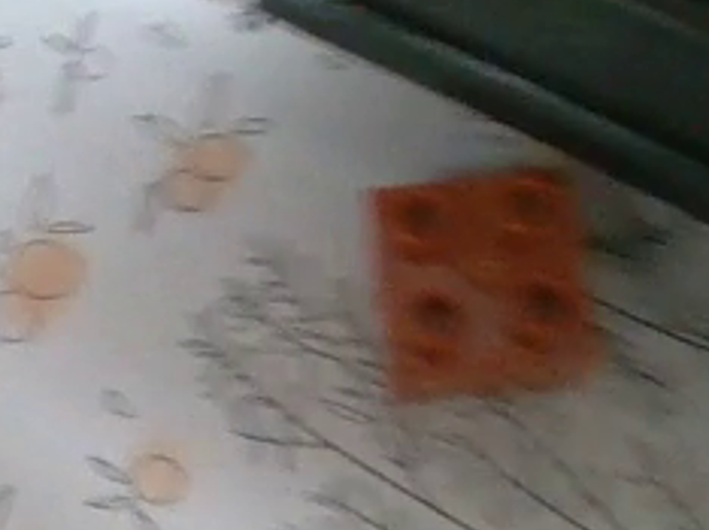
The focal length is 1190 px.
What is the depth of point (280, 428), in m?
0.198
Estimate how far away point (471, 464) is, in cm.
19.2
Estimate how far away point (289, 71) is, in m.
0.221
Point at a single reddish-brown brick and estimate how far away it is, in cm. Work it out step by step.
Pixel: (480, 283)
Edge pixels: (465, 173), (501, 394)
Size in the image = sqrt((501 - 465)^2 + (394 - 173)^2) = 224 px
Physical size ≈ 3.5 cm
Distance from the camera = focal length * physical size / size in the image = 1190 * 3.5 / 224 = 18.6 cm
